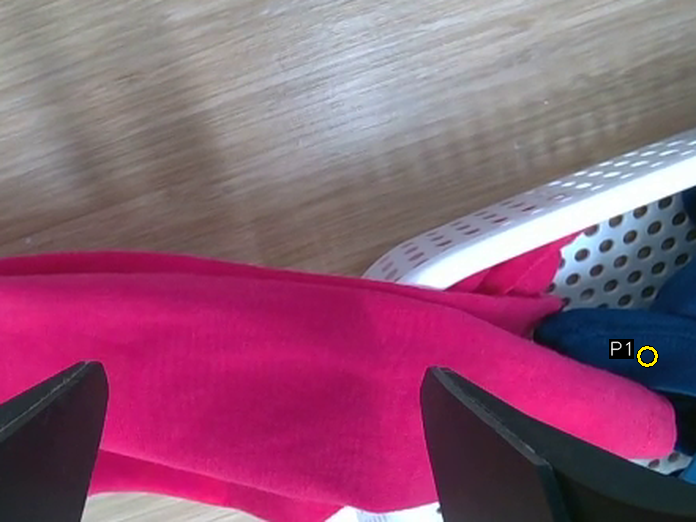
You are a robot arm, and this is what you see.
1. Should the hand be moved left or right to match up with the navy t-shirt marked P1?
I'm going with right.
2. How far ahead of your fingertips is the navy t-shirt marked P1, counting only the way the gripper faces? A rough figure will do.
58 mm ahead.
